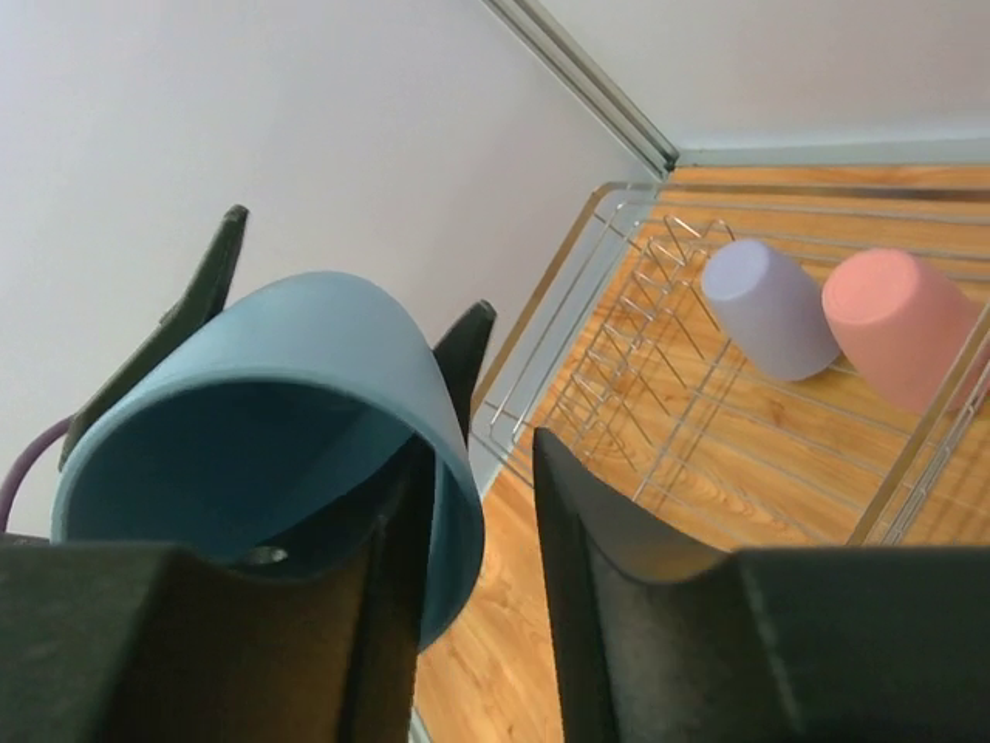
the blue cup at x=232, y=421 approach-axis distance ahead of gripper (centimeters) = 0.8
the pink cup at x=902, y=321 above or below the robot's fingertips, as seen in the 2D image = above
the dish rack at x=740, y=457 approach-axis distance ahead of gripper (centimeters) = 18.9
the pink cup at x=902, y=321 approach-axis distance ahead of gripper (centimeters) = 14.9
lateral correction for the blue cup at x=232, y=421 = left
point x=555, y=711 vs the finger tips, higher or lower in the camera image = lower
